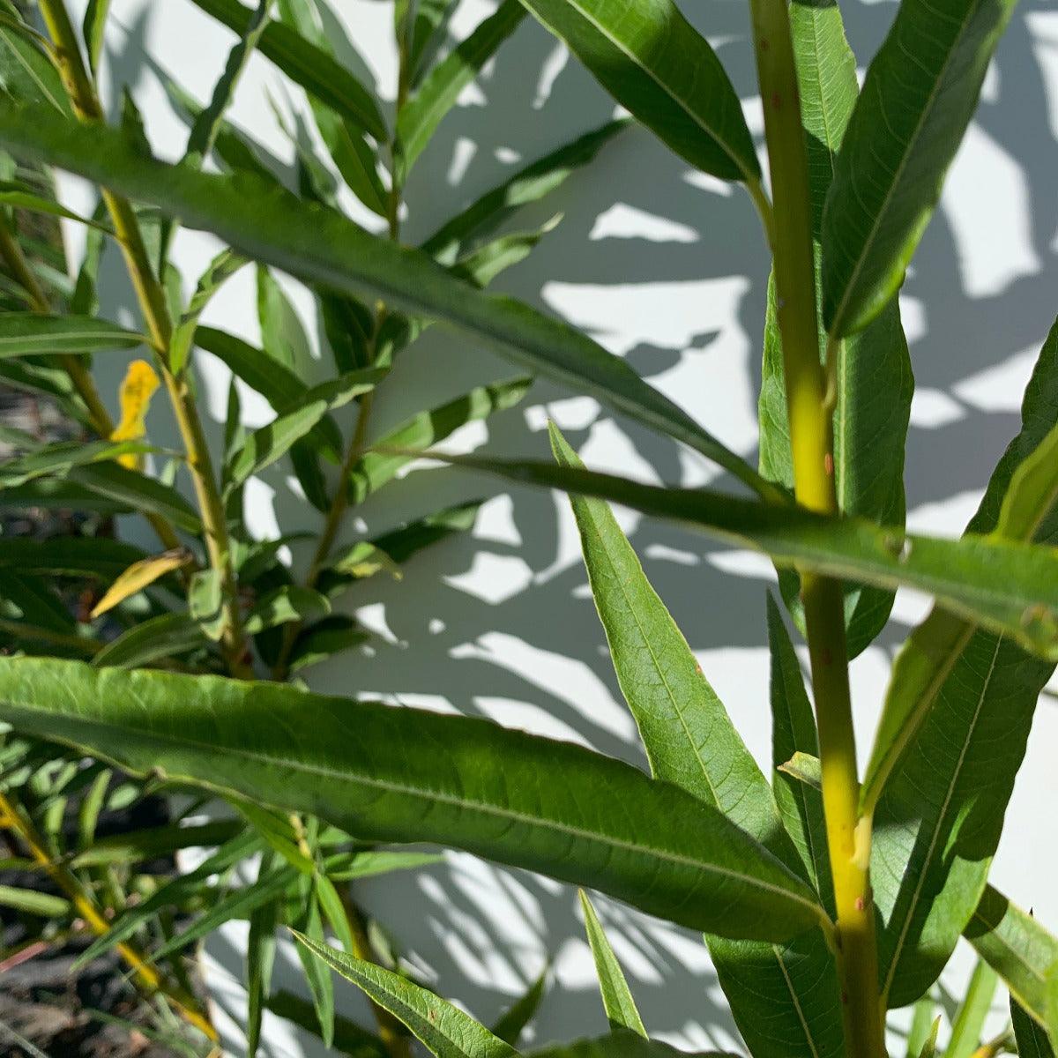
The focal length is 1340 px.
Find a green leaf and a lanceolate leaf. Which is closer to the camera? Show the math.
Green leaf: pixel (787, 749), depth ≈ 31.5 cm
Lanceolate leaf: pixel (517, 192), depth ≈ 42.5 cm
Comparison: 31.5 < 42.5
Closer to the camera: green leaf
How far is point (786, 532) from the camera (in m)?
0.21
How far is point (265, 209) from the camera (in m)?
0.21
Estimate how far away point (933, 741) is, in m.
0.28
